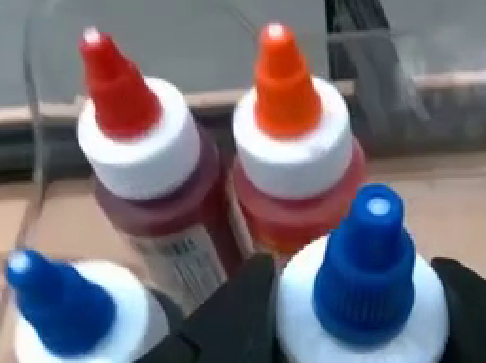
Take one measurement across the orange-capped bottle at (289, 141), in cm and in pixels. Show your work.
Physical size ≈ 2.8 cm
Opposite edges: (235, 141), (356, 141)
Apparent size = 356 − 235 = 121 px
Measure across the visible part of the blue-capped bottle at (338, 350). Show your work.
Physical size ≈ 2.3 cm
Opposite edges: (281, 349), (441, 353)
Apparent size = √((441 − 281)² + (353 − 349)²) = 160 px
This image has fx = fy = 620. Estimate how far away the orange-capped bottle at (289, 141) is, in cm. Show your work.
Distance = focal length × physical size / apparent size = 620 × 2.8 / 121 = 14.3 cm
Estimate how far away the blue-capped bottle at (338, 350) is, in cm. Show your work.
Distance = focal length × physical size / apparent size = 620 × 2.3 / 160 = 8.9 cm
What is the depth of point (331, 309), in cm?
8.6
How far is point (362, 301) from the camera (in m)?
0.082
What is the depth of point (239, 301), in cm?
8.5
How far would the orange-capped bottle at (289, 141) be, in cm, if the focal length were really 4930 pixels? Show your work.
Distance = focal length × physical size / apparent size = 4930 × 2.8 / 121 = 114.1 cm
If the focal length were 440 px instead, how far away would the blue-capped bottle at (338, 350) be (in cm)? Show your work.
Distance = focal length × physical size / apparent size = 440 × 2.3 / 160 = 6.3 cm
